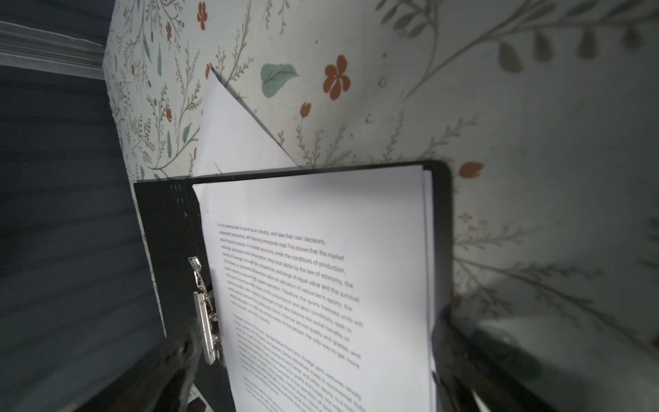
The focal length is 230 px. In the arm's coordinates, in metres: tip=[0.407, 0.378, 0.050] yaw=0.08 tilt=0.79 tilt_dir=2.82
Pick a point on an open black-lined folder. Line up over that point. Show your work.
Open black-lined folder: pixel (167, 220)
Going straight down, the gripper lands at: (359, 296)
Gap right in the picture ≈ -0.297 m
Gap up in the picture ≈ -0.015 m, ignoring height (the point only appears above the landing spot because of the viewpoint)
Picture right, in the arm's axes = (cos(yaw), sin(yaw)) = (cos(0.08), sin(0.08)) = (0.997, 0.080)
Picture up, in the arm's axes = (-sin(yaw), cos(yaw)) = (-0.080, 0.997)
Move = gap right · picture right + gap up · picture up = -0.297 · (0.997, 0.080) + (-0.015) · (-0.080, 0.997) = (-0.295, -0.039) m
Goal = tip + move = (0.407, 0.378) + (-0.295, -0.039) = (0.112, 0.339) m
Distance to move = √((-0.295)² + (-0.039)²) = 0.298 m
Already lined up (within 0.02 m)? 0.298 ≥ 0.02, so no
